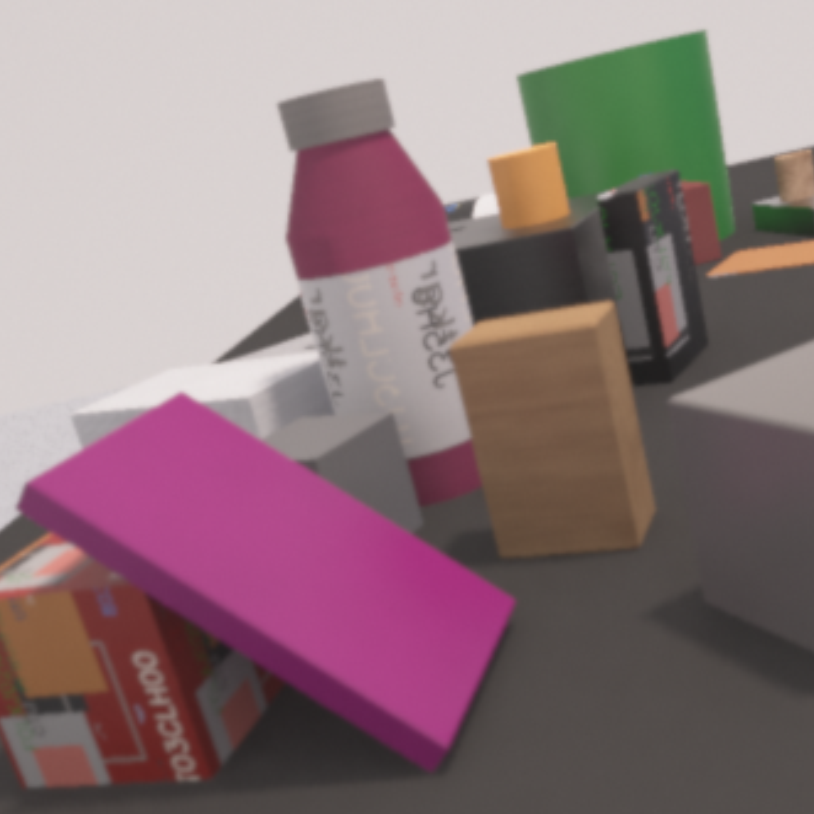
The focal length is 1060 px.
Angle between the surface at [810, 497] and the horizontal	90 deg
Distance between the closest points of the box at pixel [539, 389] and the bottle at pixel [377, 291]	36 mm
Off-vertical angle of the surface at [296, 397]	0 deg
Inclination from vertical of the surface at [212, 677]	0 deg
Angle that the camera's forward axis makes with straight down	76 deg
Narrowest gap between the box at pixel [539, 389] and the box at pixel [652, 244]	110 mm
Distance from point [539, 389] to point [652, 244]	136 mm
